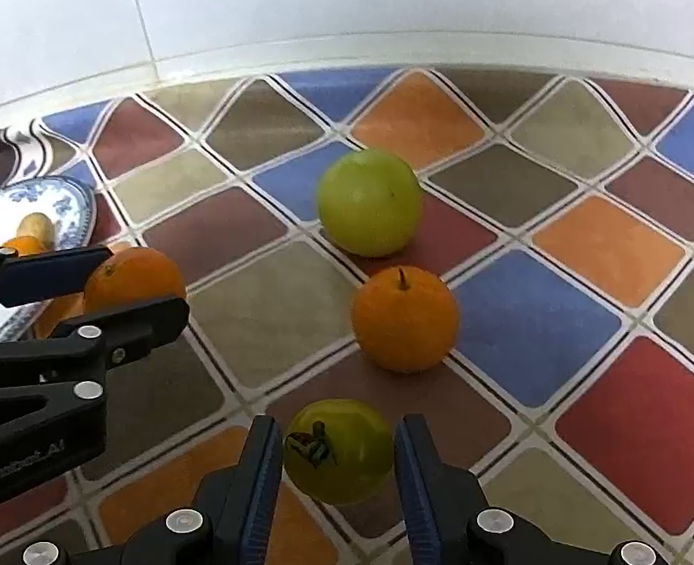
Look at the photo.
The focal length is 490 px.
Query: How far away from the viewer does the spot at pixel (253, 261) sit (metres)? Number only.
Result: 0.244
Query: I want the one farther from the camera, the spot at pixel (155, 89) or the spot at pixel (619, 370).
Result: spot at pixel (155, 89)
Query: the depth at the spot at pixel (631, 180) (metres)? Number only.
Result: 0.270
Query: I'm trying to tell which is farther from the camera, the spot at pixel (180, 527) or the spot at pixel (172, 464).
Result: spot at pixel (172, 464)
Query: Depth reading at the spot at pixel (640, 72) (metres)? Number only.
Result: 0.296
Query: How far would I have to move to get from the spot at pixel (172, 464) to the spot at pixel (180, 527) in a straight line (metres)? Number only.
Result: 0.109
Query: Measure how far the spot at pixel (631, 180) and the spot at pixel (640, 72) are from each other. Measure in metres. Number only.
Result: 0.105
